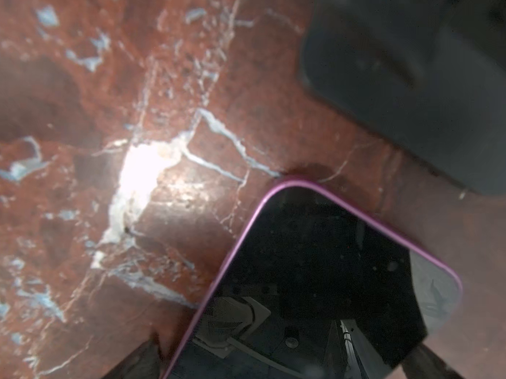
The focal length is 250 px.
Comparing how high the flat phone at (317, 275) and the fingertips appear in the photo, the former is higher.
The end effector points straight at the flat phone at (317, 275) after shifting 11 mm to the right and 35 mm up.
